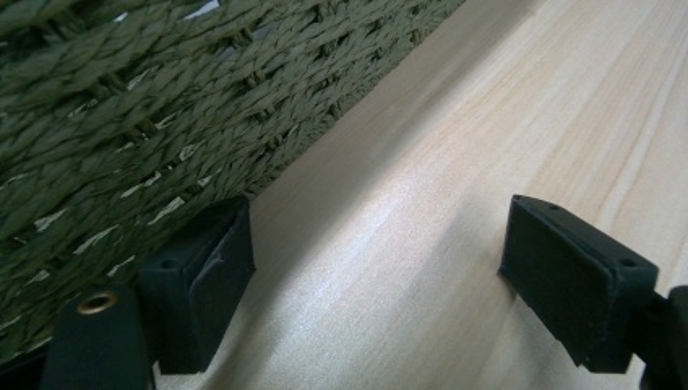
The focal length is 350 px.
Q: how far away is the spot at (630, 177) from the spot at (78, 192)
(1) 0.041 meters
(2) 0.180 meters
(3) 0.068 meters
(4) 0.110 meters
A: 2
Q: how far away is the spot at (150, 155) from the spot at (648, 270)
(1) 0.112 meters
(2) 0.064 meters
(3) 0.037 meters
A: 1
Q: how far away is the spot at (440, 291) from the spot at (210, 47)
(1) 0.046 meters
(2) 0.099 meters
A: 2
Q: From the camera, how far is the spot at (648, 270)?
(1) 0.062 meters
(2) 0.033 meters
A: 1
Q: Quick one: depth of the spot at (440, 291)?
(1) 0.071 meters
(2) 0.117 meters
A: 2
